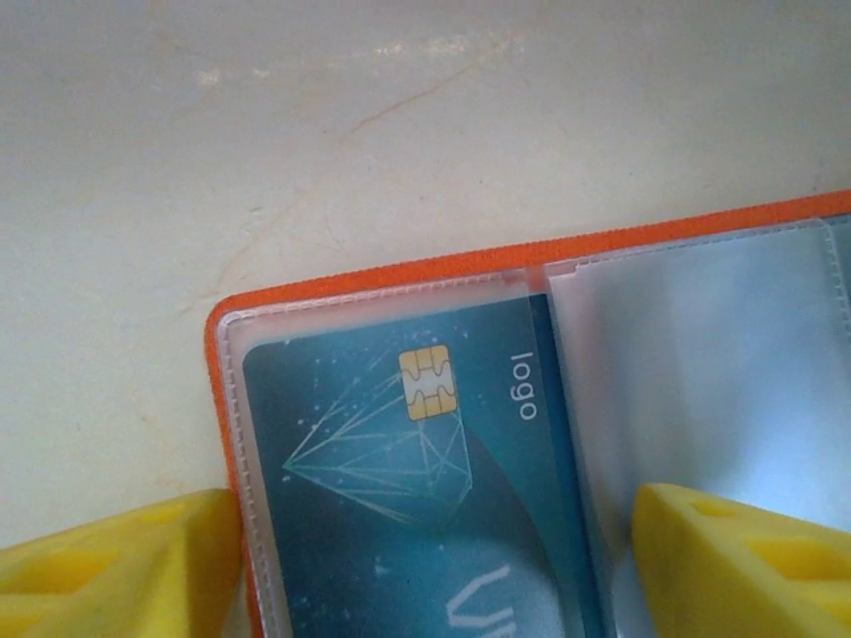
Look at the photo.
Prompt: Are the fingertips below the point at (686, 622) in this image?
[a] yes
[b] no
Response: [b] no

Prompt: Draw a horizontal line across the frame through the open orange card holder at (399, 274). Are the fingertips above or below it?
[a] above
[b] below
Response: [b] below

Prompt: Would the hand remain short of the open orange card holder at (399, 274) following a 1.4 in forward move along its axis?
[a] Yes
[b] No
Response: [b] No

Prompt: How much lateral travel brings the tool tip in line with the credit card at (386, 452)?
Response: 0.3 in left

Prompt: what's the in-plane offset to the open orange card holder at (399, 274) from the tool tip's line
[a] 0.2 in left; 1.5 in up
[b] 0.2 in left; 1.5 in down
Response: [a] 0.2 in left; 1.5 in up

